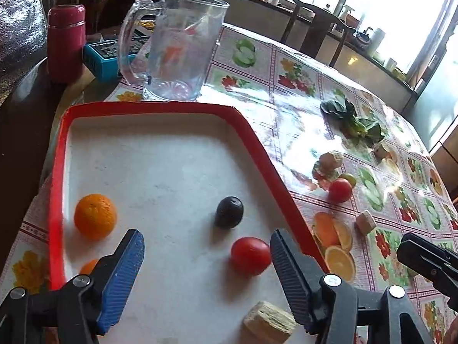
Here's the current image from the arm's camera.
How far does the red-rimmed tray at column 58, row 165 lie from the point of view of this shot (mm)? 172 mm.
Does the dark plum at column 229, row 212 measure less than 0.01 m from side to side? No.
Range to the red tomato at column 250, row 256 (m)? 0.171 m.
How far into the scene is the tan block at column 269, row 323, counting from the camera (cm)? 13.8 cm.
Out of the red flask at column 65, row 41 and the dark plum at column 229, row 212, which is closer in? The dark plum.
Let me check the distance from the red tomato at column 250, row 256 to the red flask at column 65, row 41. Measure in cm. 38.7 cm.
